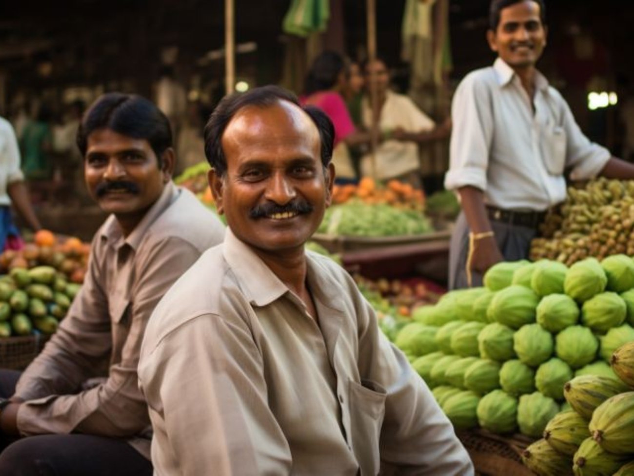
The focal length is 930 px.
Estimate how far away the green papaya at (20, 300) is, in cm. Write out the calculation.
Opposite edges: (18, 289), (18, 312)
Actual size ≈ 10.2 cm
Size in the image = 312 − 289 = 23 px
Distance = focal length × actual size ÷ size in the image = 930 × 10.2 ÷ 23 = 412.4 cm
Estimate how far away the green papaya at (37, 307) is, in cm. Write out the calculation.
Opposite edges: (37, 298), (37, 317)
Actual size ≈ 8.8 cm
Size in the image = 317 − 298 = 19 px
Distance = focal length × actual size ÷ size in the image = 930 × 8.8 ÷ 19 = 430.7 cm
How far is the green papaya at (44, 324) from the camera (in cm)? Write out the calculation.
Opposite edges: (33, 322), (58, 322)
Actual size ≈ 11.6 cm
Size in the image = 58 − 33 = 25 px
Distance = focal length × actual size ÷ size in the image = 930 × 11.6 ÷ 25 = 431.5 cm
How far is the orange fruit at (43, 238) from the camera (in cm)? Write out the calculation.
Opposite edges: (34, 237), (56, 237)
Actual size ≈ 12.4 cm
Size in the image = 56 − 34 = 22 px
Distance = focal length × actual size ÷ size in the image = 930 × 12.4 ÷ 22 = 524.2 cm
